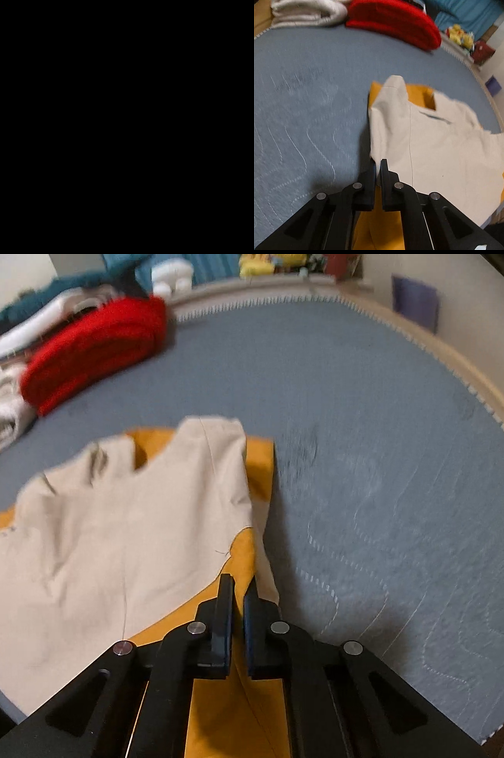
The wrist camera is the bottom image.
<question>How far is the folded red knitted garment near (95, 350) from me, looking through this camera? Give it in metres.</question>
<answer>0.511 m</answer>
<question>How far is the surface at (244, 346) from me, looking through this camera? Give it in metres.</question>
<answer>0.528 m</answer>
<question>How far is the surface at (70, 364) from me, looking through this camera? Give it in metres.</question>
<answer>0.511 m</answer>
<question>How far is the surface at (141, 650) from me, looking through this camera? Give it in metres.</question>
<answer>0.064 m</answer>
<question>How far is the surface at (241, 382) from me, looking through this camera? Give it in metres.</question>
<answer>0.423 m</answer>
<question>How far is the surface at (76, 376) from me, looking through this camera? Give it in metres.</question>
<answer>0.571 m</answer>
